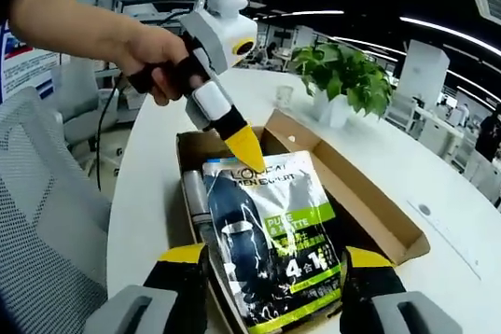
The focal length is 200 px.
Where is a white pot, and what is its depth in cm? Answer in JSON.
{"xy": [332, 114], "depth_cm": 65.7}
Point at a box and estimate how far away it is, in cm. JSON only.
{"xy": [361, 210], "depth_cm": 29.6}
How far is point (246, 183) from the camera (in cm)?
18.2
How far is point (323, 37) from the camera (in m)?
5.272
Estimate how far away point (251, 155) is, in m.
0.171
